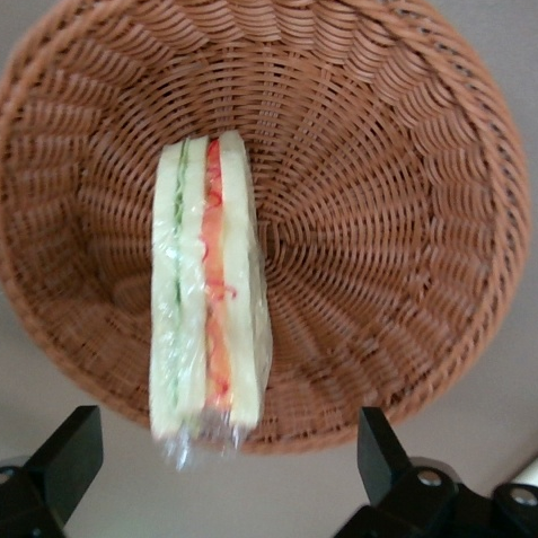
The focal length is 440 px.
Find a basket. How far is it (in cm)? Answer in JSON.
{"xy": [387, 200], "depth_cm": 26.5}
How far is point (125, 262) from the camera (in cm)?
28.9
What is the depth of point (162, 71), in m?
0.242
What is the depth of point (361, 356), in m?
0.307
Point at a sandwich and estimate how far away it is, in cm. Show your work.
Pixel: (205, 301)
Edges: (209, 440), (214, 140)
Apparent size = sqrt((214 - 209)^2 + (440 - 140)^2) = 300 px
Real size ≈ 15.0 cm
Depth = focal length * real size / apparent size = 440 * 15.0 / 300 = 22.0 cm
